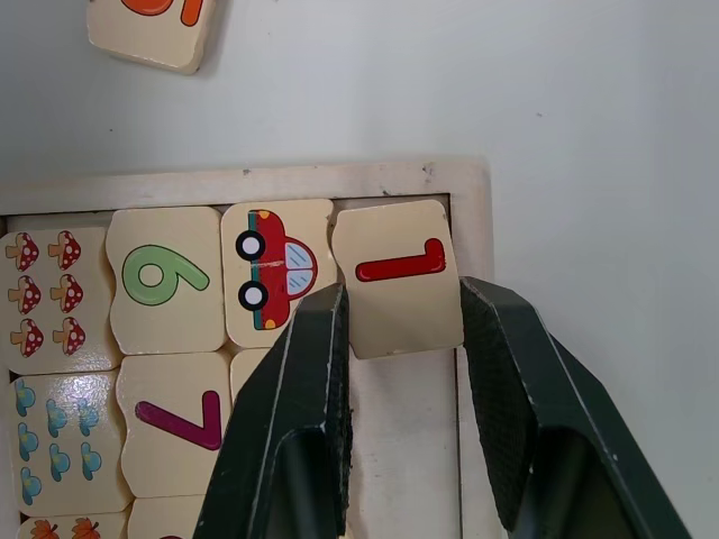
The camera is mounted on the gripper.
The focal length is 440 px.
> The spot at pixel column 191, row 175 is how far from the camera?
111 mm
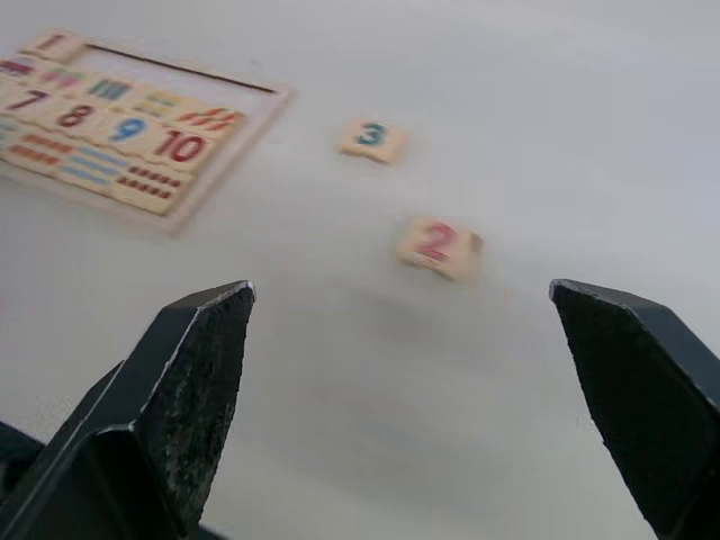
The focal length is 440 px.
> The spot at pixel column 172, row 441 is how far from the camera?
62 mm
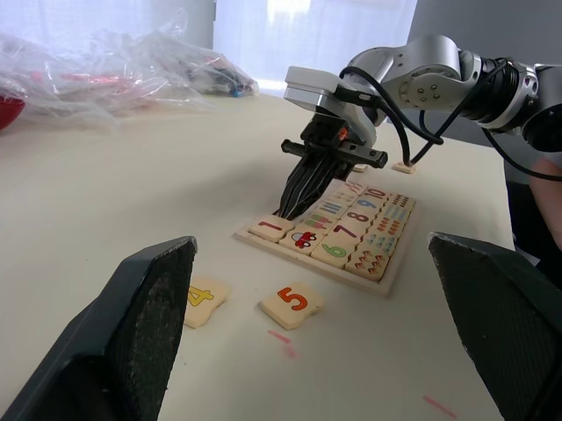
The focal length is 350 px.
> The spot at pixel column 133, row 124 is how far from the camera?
549 mm
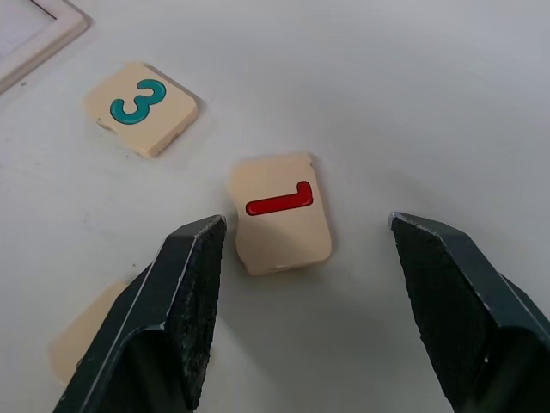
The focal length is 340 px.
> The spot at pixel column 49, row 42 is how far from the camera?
139 mm
